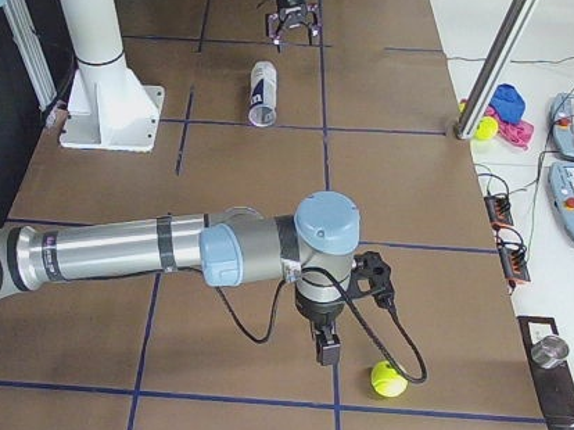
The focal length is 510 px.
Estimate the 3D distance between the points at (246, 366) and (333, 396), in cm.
18.3
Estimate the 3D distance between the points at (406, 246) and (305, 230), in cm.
71.8
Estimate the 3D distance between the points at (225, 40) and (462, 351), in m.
1.219
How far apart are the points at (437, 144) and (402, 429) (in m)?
0.811
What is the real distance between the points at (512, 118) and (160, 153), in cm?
110.9
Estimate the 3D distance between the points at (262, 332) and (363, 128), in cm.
71.1
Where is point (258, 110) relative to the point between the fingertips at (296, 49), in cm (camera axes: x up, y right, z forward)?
-14.6, -9.9, 7.9
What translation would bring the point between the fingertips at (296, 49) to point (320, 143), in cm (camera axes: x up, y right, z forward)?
-25.2, 7.4, 3.2
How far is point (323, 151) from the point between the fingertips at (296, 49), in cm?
29.1
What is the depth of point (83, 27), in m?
1.195
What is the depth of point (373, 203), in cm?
130.4
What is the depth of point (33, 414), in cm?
99.9
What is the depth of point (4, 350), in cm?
107.3
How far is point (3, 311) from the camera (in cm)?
112.1
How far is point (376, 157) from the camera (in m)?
1.395
